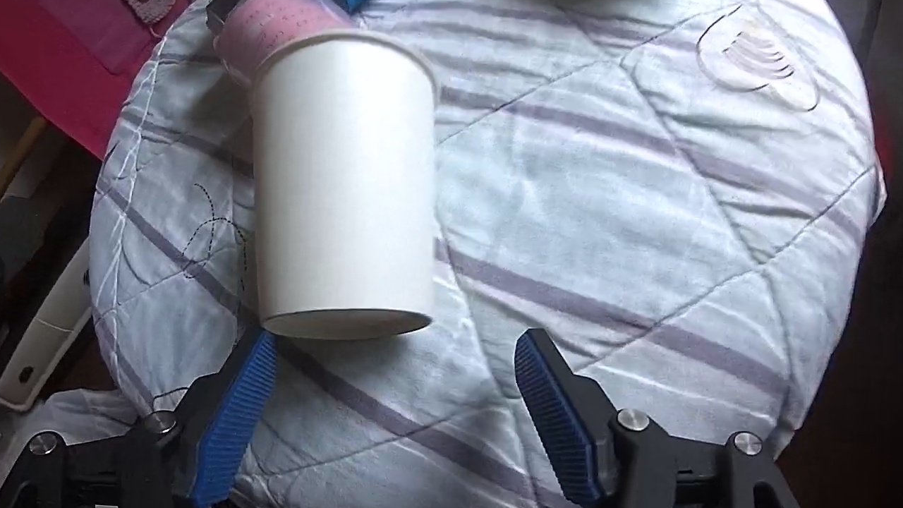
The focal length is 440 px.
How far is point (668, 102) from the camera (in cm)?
14.2
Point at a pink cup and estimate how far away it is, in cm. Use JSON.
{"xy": [286, 11], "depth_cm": 17.9}
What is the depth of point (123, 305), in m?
0.214
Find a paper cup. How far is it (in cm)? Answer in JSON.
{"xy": [344, 106], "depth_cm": 12.0}
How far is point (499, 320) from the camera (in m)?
0.136
